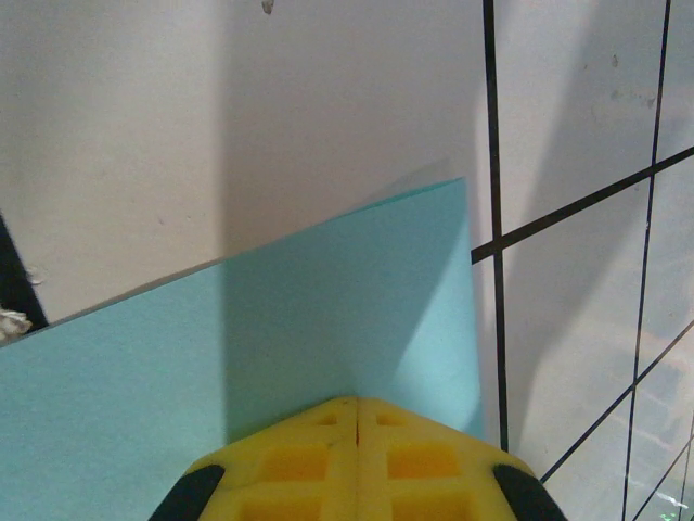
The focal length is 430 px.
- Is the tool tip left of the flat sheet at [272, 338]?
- No.
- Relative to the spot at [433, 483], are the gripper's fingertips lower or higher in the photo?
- Higher.
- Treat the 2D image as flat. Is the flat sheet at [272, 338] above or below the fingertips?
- Above.
